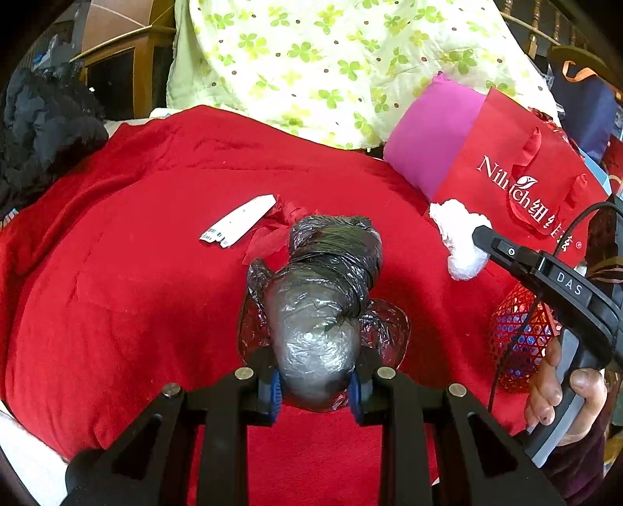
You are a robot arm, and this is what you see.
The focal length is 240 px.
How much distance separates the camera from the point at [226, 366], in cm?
I'd estimate 21.4 cm.

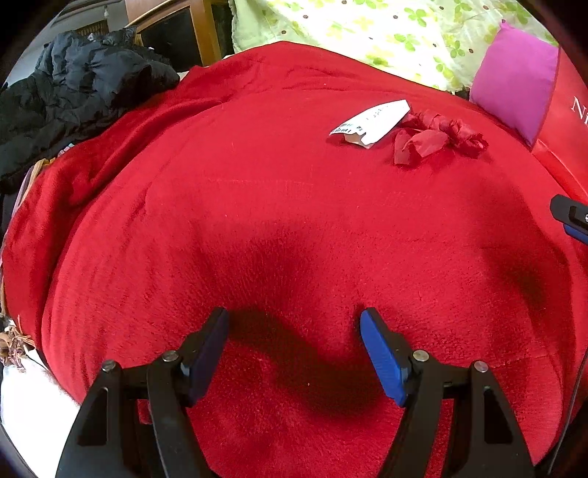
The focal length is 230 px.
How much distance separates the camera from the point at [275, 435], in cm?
I'd estimate 8.7 cm.

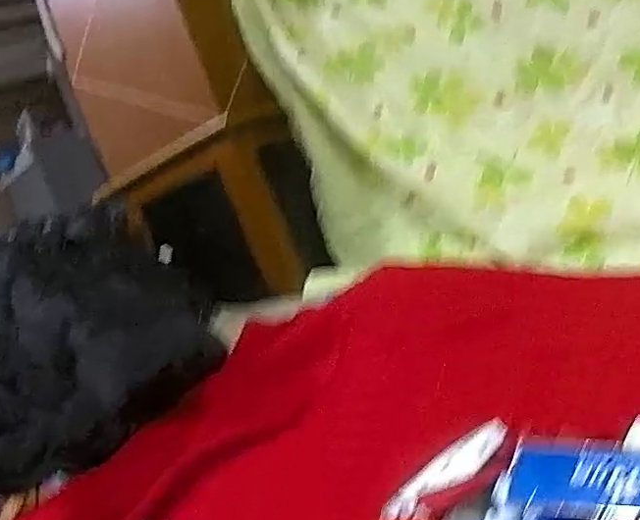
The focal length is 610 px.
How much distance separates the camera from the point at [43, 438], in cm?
I'd estimate 72.5 cm.

